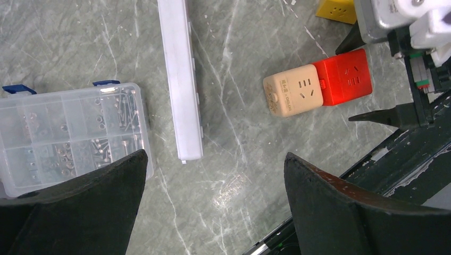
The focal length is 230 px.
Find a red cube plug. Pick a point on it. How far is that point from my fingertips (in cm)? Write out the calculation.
Where the fingertips would meet: at (215, 155), depth: about 14.9 cm
Red cube plug: at (343, 71), depth: about 28.3 cm
Ahead = object depth - fingertip depth = 28.3 - 14.9 = 13.4 cm
Right of the fingertips: about 15.3 cm
Down from the fingertips: about -8.9 cm
Distance = sqrt(ahead^2 + right^2 + down^2) = sqrt(13.4^2 + 15.3^2 + (-8.9)^2) = 22.2 cm
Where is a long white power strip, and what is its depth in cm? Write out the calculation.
Location: (173, 10)
Edge pixels: (168, 82), (195, 78)
Size in the image = sqrt((195 - 168)^2 + (82 - 78)^2) = 27 px
Physical size: about 3.2 cm
Depth = focal length * physical size / size in the image = 230 * 3.2 / 27 = 27.3 cm
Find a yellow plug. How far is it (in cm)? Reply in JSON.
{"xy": [337, 10], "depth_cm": 29.9}
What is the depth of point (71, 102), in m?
0.299
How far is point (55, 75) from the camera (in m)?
0.334
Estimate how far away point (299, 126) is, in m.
0.355
